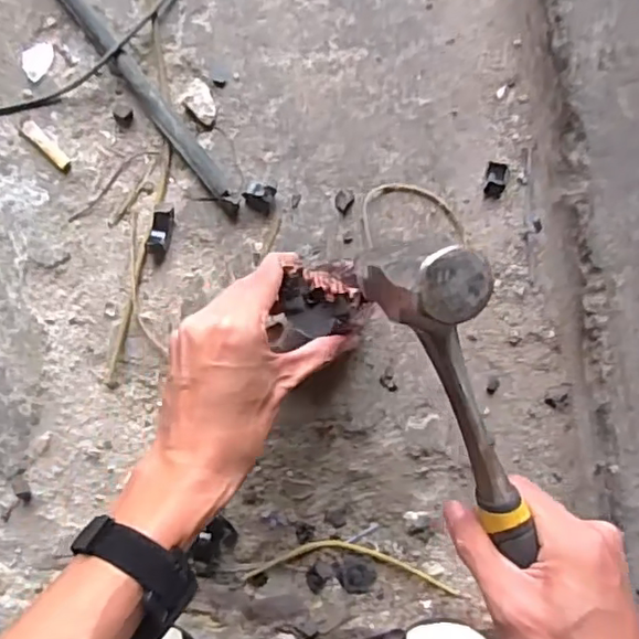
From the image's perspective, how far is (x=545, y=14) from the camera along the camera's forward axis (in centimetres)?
45.6

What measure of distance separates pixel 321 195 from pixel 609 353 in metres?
0.22

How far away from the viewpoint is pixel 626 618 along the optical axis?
33.8cm

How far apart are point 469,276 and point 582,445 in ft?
0.85

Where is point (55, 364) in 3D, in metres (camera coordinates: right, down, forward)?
(-0.201, 0.035, 0.460)

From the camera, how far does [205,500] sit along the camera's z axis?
0.34 m

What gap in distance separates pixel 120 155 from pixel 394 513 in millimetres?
344

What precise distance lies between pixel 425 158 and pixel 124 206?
0.718ft

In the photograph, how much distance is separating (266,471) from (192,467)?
0.507 feet

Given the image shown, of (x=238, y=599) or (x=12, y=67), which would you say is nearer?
(x=12, y=67)

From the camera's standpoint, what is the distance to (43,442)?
0.46m

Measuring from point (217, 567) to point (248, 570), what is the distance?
0.082 feet

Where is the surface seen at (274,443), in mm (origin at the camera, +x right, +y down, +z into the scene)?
(-38, 97, 487)

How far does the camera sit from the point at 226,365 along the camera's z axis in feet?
1.14

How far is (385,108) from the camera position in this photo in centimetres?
48.1

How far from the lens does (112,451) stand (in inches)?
18.60

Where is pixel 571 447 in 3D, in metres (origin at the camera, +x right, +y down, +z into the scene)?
(0.178, 0.097, 0.497)

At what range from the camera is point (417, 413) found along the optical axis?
0.49 m

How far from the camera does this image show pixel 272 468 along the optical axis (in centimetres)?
49.2
